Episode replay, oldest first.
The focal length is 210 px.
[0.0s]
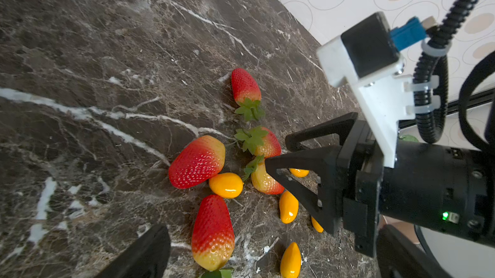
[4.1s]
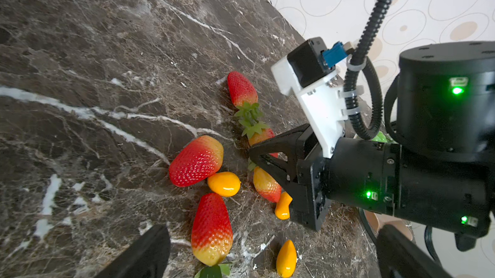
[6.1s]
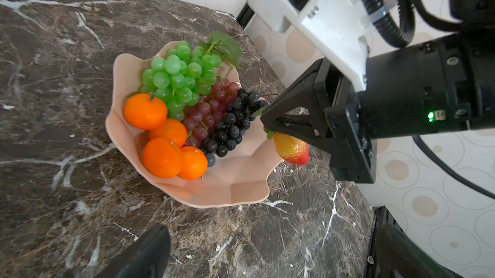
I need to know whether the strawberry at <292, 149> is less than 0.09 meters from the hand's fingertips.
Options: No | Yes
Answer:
No
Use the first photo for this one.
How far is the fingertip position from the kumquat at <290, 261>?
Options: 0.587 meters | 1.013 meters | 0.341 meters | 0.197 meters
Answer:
0.197 meters
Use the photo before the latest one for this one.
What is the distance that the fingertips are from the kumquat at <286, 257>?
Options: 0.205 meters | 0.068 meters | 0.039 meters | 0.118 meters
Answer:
0.205 meters
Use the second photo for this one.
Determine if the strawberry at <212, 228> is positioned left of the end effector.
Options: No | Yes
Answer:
Yes
